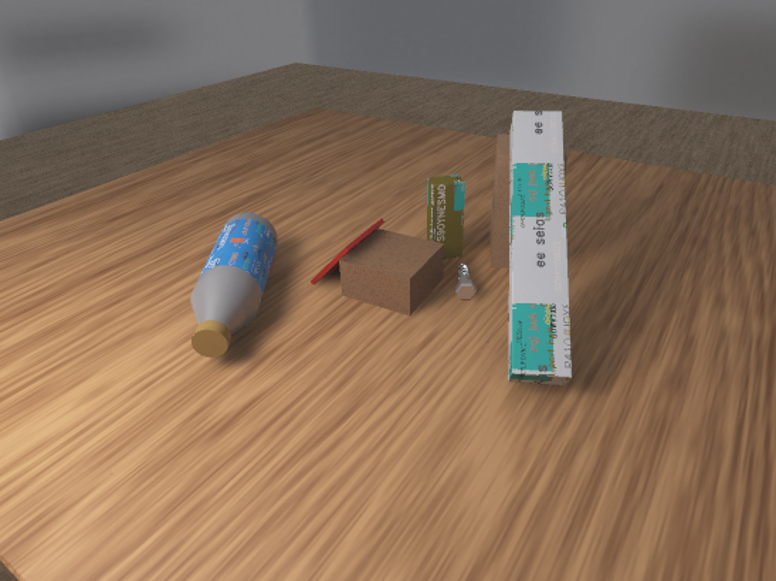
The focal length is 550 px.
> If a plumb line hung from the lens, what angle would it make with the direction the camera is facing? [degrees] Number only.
57
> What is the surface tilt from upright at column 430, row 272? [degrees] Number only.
0
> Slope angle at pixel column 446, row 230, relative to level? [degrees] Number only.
90
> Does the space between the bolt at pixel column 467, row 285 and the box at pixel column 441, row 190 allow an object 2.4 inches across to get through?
no
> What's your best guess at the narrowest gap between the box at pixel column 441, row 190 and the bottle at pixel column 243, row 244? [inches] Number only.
6.7
